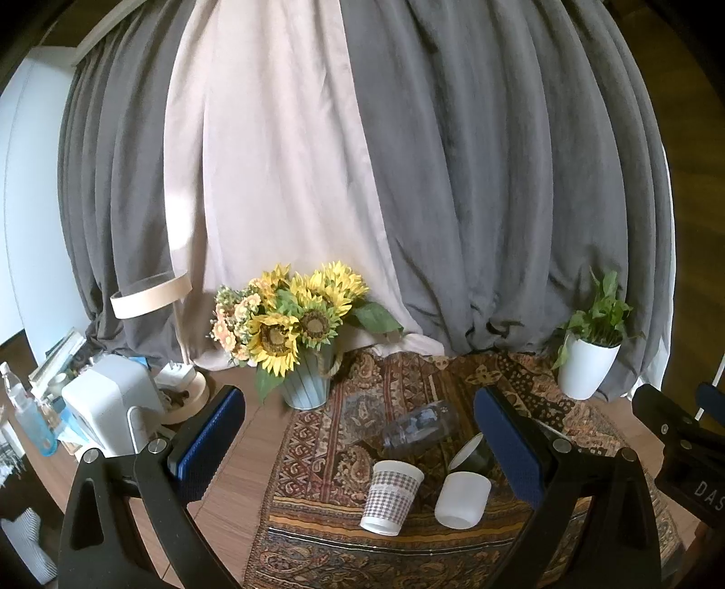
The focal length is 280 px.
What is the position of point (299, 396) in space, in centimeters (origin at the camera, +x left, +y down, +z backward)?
(11.3, 17.8, -50.2)

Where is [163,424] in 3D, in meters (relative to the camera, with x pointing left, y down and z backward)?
(0.409, 0.255, -0.438)

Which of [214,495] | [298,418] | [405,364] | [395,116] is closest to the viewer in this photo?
[214,495]

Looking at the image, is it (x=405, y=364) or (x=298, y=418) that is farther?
(x=405, y=364)

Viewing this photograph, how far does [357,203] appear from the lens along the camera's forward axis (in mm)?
513

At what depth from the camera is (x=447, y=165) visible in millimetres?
447

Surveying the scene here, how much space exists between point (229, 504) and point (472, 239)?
24.10 inches

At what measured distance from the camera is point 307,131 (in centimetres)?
47.0

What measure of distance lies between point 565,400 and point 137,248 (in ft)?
3.574

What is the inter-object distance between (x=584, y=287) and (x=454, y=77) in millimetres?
473

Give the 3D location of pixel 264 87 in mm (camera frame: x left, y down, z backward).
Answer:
(200, -458, -437)

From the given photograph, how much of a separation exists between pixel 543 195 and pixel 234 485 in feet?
2.317

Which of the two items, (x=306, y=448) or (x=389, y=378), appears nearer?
(x=306, y=448)

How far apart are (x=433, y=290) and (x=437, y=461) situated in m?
0.318

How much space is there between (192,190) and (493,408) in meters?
0.679

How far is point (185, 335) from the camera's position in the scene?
630mm

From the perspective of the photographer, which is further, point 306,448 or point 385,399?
point 385,399

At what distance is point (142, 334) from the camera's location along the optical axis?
0.659m

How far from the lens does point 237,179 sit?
0.517 m

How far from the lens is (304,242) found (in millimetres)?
571

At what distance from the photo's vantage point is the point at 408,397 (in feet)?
1.762

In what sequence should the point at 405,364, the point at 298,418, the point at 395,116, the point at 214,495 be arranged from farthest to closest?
the point at 405,364
the point at 298,418
the point at 395,116
the point at 214,495

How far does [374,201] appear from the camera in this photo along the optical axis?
503 mm
